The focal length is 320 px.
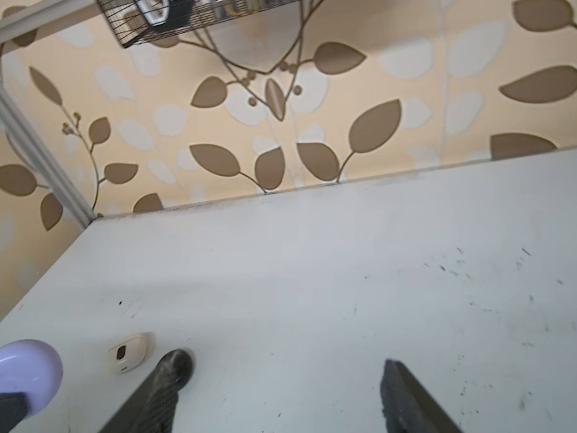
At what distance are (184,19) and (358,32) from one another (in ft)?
0.879

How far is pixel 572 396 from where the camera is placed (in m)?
0.294

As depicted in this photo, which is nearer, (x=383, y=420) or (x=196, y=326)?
(x=383, y=420)

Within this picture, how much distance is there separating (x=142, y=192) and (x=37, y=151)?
0.255 metres

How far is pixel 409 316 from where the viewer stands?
1.275ft

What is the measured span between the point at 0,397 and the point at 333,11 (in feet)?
1.818

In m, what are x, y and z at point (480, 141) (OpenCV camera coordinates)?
(0.335, -0.125, 0.568)

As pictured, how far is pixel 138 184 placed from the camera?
765mm

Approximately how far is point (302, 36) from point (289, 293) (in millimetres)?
381

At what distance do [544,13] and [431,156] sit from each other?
0.794ft

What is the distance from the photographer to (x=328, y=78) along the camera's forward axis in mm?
545

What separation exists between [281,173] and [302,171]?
4.4cm

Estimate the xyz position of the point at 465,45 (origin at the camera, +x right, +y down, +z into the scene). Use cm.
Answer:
(26.8, -24.5, 48.5)

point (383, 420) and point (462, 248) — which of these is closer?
point (383, 420)

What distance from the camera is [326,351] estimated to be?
15.10 inches

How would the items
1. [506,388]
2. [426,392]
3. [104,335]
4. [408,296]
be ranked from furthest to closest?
[104,335]
[408,296]
[506,388]
[426,392]

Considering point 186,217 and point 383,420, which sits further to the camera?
point 186,217

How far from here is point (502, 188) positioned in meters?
0.498

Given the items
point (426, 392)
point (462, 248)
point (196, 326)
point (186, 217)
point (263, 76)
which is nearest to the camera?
point (426, 392)

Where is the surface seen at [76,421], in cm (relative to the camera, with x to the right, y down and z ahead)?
(-26.7, 23.9, 40.9)

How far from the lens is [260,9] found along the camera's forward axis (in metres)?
0.355

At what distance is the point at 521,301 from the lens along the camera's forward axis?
14.38 inches

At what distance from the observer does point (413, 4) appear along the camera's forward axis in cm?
46.4
